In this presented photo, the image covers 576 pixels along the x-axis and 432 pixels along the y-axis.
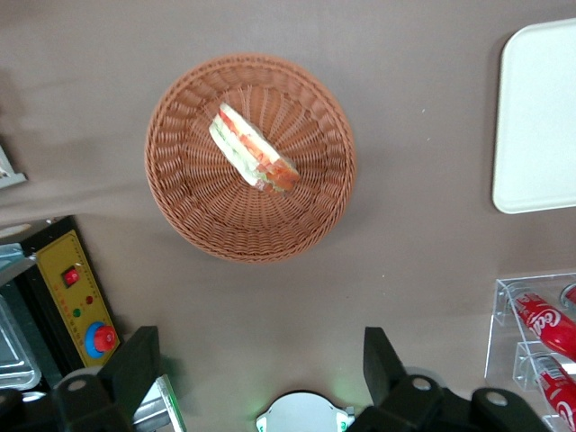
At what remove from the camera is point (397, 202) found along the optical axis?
556 millimetres

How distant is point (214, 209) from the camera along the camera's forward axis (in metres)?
0.551

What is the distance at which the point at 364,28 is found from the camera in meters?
0.471

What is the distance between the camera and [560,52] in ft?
1.560

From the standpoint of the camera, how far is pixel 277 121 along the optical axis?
503 mm

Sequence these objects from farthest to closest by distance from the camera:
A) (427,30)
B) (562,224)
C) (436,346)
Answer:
(436,346)
(562,224)
(427,30)

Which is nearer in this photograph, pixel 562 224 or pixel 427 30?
pixel 427 30

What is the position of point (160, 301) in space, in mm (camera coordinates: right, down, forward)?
(-234, 145, 628)

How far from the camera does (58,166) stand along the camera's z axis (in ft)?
1.787

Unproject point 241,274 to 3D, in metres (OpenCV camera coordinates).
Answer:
(-0.085, 0.092, 0.606)

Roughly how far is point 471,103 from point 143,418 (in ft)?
2.486

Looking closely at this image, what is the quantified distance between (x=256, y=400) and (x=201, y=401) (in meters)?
0.115

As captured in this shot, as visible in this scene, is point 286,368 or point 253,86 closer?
point 253,86

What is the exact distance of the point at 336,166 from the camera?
50.4 centimetres

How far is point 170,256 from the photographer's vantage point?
59.6cm

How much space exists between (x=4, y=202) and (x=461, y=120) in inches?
28.77

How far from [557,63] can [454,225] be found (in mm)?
261
